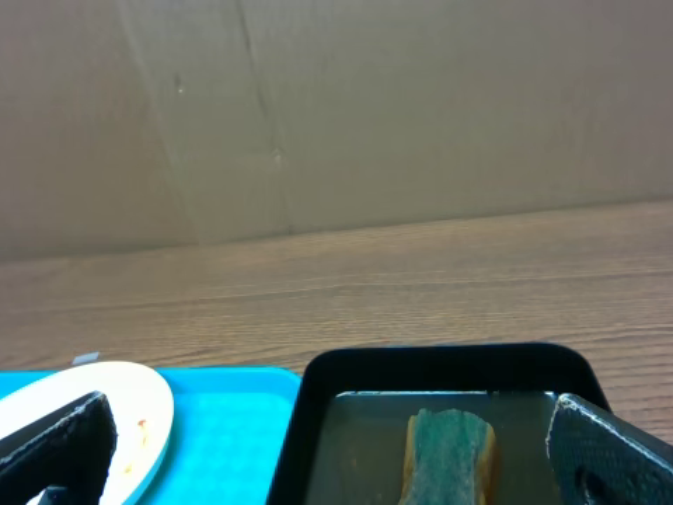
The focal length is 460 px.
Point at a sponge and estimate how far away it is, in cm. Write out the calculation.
Position in the image: (450, 441)
Edges: (405, 457), (495, 457)
Span in the image = 495 - 405 = 90 px
Real span: about 5.2 cm
Distance from the camera = focal length * real span / span in the image = 460 * 5.2 / 90 = 26.6 cm
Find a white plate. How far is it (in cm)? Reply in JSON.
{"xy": [135, 390], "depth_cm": 37.1}
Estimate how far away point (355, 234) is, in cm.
62.3
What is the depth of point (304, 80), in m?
0.555
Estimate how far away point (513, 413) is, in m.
0.308
